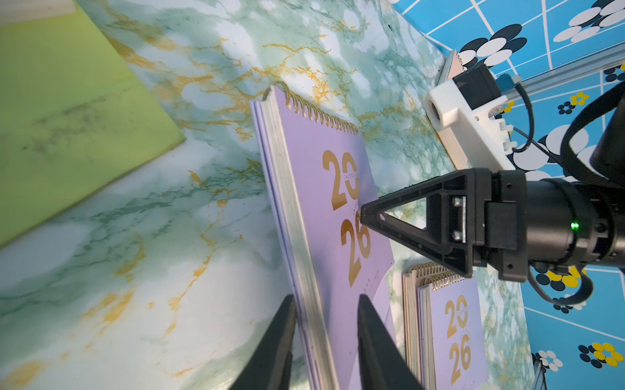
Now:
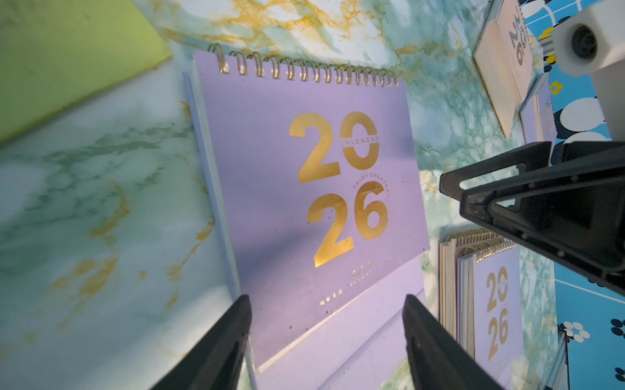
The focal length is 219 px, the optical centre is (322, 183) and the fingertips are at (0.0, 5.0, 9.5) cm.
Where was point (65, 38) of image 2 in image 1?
[114, 134]
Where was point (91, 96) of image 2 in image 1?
[127, 173]
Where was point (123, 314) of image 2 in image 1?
[133, 338]
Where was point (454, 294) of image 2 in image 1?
[416, 321]
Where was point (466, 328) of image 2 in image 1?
[427, 352]
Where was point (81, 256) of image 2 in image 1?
[107, 290]
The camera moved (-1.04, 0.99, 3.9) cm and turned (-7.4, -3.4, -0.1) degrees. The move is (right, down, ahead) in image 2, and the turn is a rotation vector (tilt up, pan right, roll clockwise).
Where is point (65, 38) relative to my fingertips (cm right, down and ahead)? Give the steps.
Match in image 1: (114, 134)
Lens distortion: small
With the camera's turn undone = (114, 134) rotated by (7.4, 3.4, 0.1) degrees = (131, 106)
Disparity in y = 106 - 38 = 68 px
Pixels from centre = 106 - 183 = -77 px
Depth = (focal length * move down - pixels from centre * move ahead) / disparity = (219 * 0.99 - (-77) * 3.9) / 68 = (216.81 - (-300.3)) / 68 = 517.11 / 68 = 7.6 cm
Right of the camera ≈ -9.0 cm
Down from the camera ≈ -4.7 cm
Offset = (right, down, depth) - fingertips = (-9.0, -4.7, 7.6) - (0.0, 5.0, 9.5) = (-9.0, -9.7, -1.9) cm
Between the fingers? no
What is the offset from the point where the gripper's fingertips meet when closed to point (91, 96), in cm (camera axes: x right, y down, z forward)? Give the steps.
Match in image 1: (127, 173)
Lens distortion: small
With the camera's turn undone = (127, 173) rotated by (7.4, 3.4, 0.1) degrees = (147, 145)
Disparity in x = 147 - 91 = 56 px
Pixels from centre = 147 - 322 = -175 px
Depth = (focal length * move right - pixels from centre * move ahead) / disparity = (219 * (-1.04) - (-175) * 3.9) / 56 = (-227.76 - (-682.5)) / 56 = 454.74 / 56 = 8.1 cm
Right of the camera ≈ -8.6 cm
Down from the camera ≈ -3.0 cm
Offset = (right, down, depth) - fingertips = (-8.6, -3.0, 8.1) - (0.0, 5.0, 9.5) = (-8.6, -8.0, -1.4) cm
Between the fingers? no
